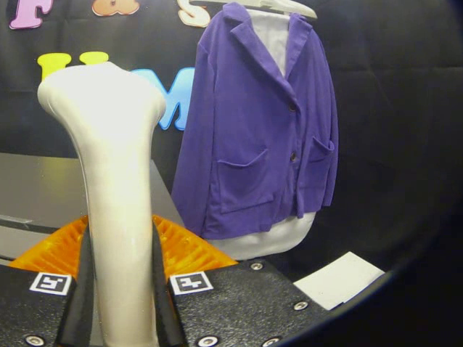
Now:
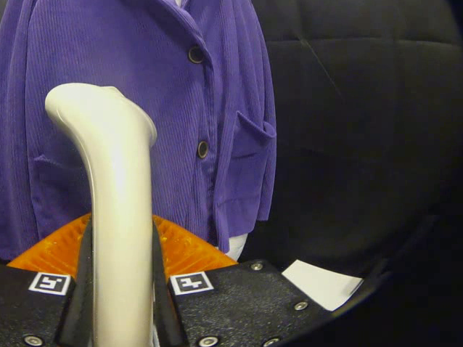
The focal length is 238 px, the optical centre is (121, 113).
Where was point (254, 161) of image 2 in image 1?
[322, 164]
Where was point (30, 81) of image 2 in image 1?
[219, 127]
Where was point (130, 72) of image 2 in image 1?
[262, 120]
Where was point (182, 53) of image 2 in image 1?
[285, 106]
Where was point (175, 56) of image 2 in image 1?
[282, 108]
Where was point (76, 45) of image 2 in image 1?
[238, 106]
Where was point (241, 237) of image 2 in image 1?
[311, 213]
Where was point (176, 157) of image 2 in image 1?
[281, 161]
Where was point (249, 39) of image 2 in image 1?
[321, 91]
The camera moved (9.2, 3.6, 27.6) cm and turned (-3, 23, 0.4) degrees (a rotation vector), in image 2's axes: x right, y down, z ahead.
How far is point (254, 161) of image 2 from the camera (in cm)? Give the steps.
Same point in image 1: (322, 164)
Lens distortion: too large to triangulate
Estimated depth ~ 30.5 cm
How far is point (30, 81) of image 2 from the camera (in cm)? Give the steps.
Same point in image 1: (219, 127)
Lens distortion: too large to triangulate
Estimated depth ~ 21.2 cm
